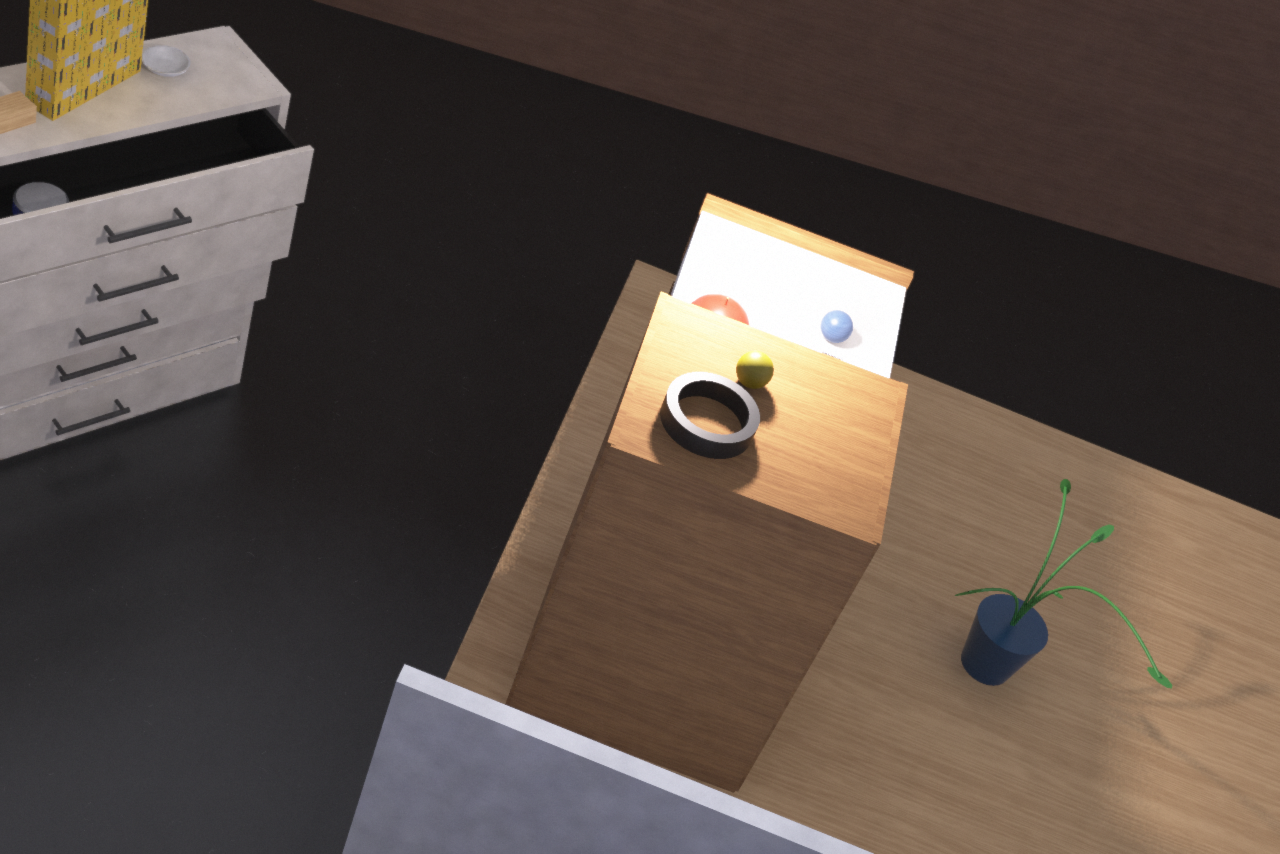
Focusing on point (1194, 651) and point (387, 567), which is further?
point (387, 567)

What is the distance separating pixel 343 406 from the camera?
11.740 feet

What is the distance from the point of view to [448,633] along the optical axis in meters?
3.258

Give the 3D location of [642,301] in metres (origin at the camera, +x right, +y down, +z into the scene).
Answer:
(0.004, -0.186, 2.651)

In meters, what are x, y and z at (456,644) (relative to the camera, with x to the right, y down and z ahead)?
(-0.333, 0.395, 3.246)

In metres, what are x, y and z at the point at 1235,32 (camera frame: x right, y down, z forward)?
(1.451, -0.961, 4.355)

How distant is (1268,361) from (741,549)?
3.189m

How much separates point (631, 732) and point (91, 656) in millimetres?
1331

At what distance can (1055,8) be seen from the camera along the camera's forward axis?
4355 mm

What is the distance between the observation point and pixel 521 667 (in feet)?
6.631

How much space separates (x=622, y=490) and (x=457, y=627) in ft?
5.043

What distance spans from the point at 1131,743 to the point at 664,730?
670mm

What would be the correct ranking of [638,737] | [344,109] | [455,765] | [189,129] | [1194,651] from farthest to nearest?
1. [344,109]
2. [189,129]
3. [1194,651]
4. [638,737]
5. [455,765]

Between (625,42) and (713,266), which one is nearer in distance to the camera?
(713,266)

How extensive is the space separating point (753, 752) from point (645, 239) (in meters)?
2.354

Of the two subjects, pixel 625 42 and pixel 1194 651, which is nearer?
pixel 1194 651

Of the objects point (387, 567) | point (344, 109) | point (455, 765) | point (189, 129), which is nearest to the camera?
point (455, 765)

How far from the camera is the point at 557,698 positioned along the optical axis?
2.037 metres

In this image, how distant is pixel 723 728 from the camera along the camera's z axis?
2.007m

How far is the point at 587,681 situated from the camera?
2.006 m

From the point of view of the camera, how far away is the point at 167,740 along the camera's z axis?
2.943 meters

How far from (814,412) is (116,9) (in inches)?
60.17

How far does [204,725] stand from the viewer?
117.41 inches
